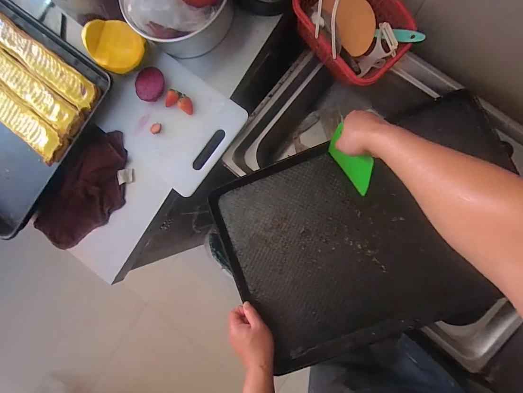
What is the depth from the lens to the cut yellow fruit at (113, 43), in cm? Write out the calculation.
Opposite edges: (82, 41), (145, 41)
Actual span across the line of sight: about 12.4 cm
Span in the image = 145 - 82 = 63 px
Focal length: about 260 px
Depth = focal length * actual span / span in the image = 260 * 12.4 / 63 = 51.2 cm
